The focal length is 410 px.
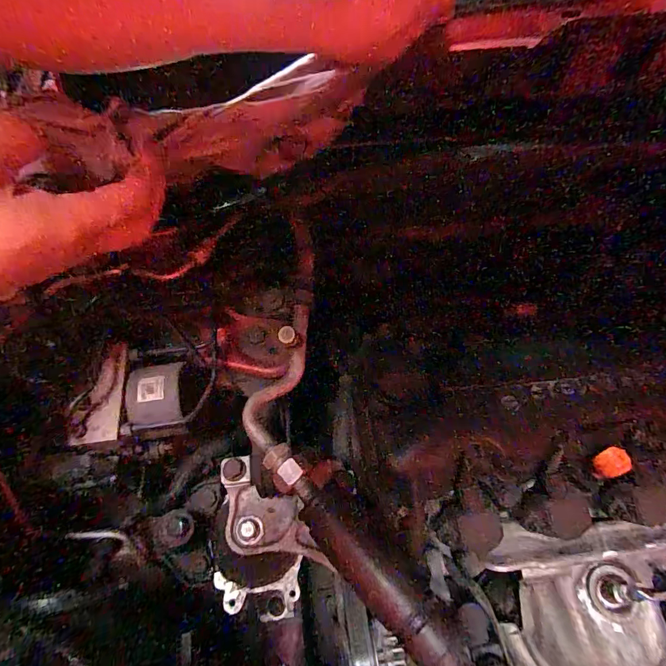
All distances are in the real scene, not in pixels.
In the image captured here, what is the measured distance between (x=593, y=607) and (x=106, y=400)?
1.654 ft

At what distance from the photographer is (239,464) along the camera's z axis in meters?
0.430

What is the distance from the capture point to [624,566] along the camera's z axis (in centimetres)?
42.0

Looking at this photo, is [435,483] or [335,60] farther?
[435,483]

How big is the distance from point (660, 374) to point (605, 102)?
0.267 meters

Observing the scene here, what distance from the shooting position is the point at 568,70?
14.60 inches

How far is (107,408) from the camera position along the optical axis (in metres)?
0.347

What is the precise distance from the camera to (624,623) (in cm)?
40.1

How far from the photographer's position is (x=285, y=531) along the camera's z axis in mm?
425

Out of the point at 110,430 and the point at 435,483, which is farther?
the point at 435,483

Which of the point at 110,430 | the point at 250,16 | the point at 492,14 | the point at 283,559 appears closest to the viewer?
the point at 250,16

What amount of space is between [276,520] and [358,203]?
342 mm

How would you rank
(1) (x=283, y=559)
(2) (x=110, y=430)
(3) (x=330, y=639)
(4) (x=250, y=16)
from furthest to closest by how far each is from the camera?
(3) (x=330, y=639)
(1) (x=283, y=559)
(2) (x=110, y=430)
(4) (x=250, y=16)

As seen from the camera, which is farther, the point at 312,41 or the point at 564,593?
the point at 564,593

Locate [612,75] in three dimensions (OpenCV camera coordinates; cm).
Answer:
(24.4, -22.5, 36.2)

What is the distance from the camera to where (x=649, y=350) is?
416 millimetres

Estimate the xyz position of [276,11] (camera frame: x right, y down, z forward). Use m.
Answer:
(-0.042, -0.234, 0.302)

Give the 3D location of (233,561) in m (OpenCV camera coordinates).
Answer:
(-0.109, 0.248, 0.447)

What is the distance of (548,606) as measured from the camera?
0.414 meters

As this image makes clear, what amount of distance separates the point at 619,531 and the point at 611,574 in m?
0.044

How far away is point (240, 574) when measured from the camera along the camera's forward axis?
44.2 cm

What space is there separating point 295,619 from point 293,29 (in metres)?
0.632

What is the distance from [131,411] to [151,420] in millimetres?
18
